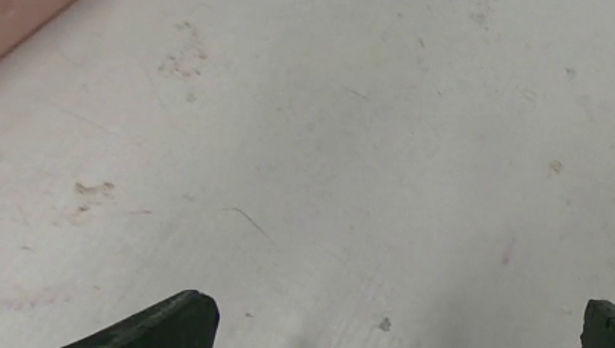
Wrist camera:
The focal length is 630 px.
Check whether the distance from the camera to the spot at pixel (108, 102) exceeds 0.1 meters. Yes
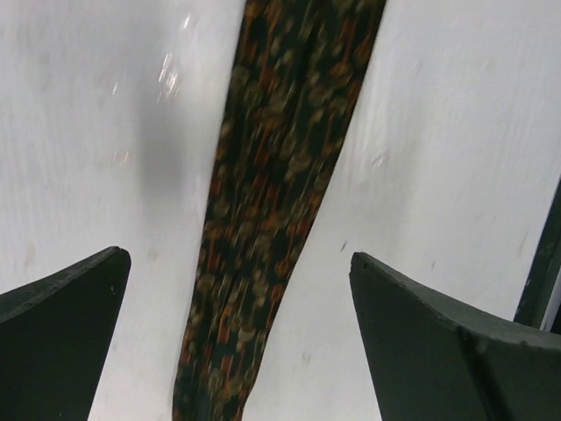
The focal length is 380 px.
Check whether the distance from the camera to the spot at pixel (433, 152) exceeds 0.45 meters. No
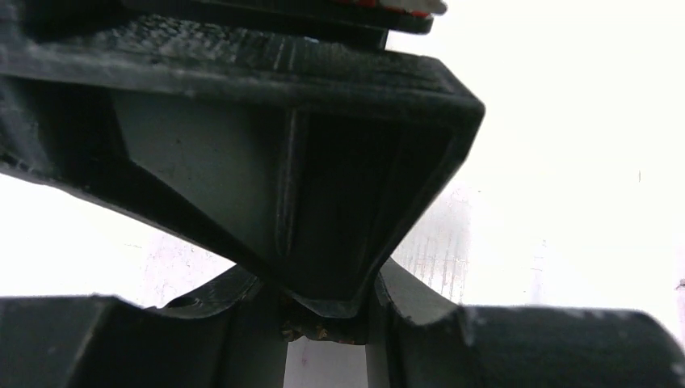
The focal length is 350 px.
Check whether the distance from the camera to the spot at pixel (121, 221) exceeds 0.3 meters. No
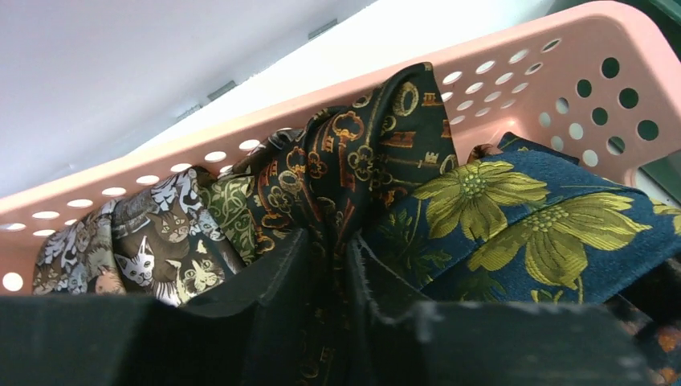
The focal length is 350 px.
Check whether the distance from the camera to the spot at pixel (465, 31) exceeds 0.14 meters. Yes
